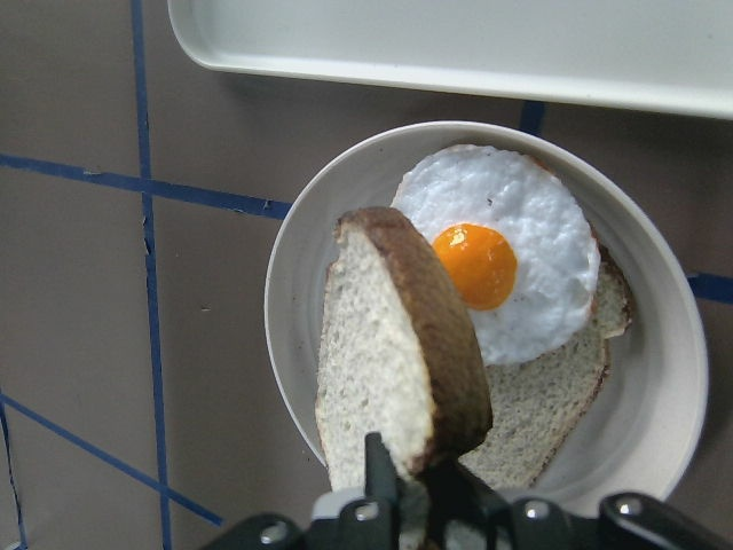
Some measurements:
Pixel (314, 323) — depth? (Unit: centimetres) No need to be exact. Roughly 29 cm.
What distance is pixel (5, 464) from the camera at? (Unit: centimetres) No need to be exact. Roughly 54 cm.
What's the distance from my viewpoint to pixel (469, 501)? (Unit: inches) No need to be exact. Roughly 5 in.
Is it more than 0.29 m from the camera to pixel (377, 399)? No.
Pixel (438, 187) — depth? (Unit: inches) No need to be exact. Roughly 9 in.
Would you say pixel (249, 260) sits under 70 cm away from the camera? Yes.
